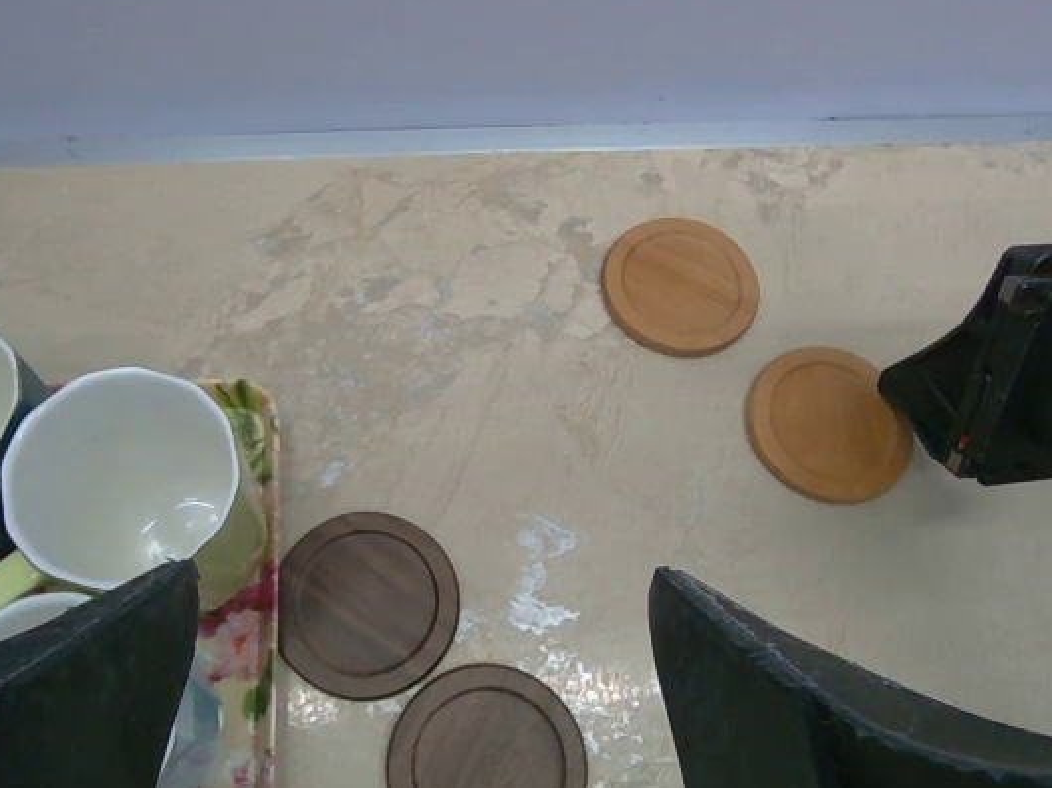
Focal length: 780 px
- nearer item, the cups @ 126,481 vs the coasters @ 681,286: the cups
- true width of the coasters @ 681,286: 9.1 cm
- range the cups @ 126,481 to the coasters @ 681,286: 31.0 cm
